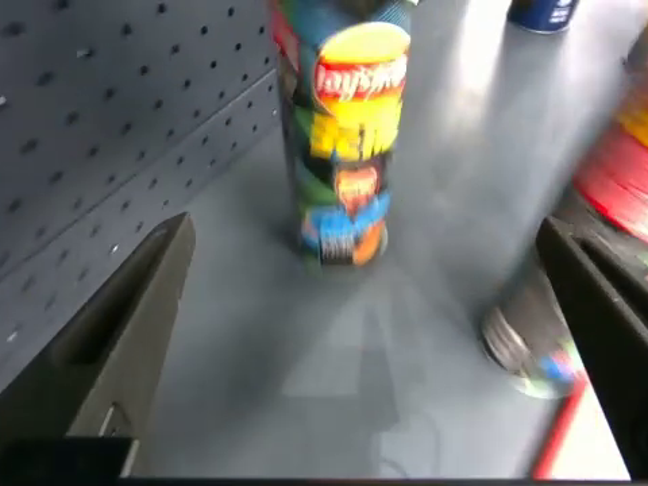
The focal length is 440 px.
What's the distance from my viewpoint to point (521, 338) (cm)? Roughly 22.8 centimetres
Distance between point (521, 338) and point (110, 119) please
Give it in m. Roughly 0.280 metres
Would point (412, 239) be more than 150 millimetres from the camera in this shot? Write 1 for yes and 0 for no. 1
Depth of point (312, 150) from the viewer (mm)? Roughly 216 millimetres
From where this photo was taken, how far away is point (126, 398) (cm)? Roughly 8.4 centimetres
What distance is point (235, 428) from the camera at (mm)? Roughly 250 millimetres
